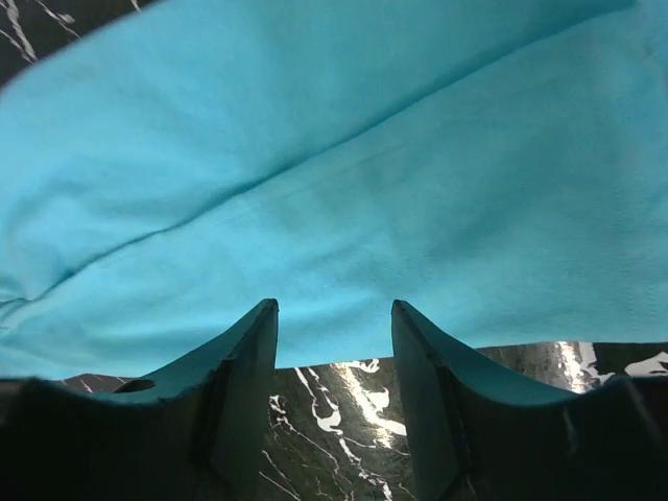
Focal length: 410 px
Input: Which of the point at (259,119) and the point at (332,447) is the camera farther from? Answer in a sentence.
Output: Measured from the camera, the farther of the point at (259,119) and the point at (332,447) is the point at (332,447).
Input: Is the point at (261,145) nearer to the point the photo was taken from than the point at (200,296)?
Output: yes
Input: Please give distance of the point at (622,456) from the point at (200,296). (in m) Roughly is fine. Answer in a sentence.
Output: The distance of the point at (622,456) from the point at (200,296) is about 0.23 meters.
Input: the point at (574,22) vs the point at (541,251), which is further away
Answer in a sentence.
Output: Ranking the point at (574,22) and the point at (541,251) by depth, the farther comes out as the point at (541,251).
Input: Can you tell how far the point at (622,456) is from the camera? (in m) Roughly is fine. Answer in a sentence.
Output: The point at (622,456) appears at a camera distance of 0.03 meters.
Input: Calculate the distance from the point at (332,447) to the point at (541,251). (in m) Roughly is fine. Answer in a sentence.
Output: The Euclidean distance from the point at (332,447) to the point at (541,251) measures 0.21 meters.
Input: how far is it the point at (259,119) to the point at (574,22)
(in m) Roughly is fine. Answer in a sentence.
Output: Going straight from the point at (259,119) to the point at (574,22) covers 0.11 meters.
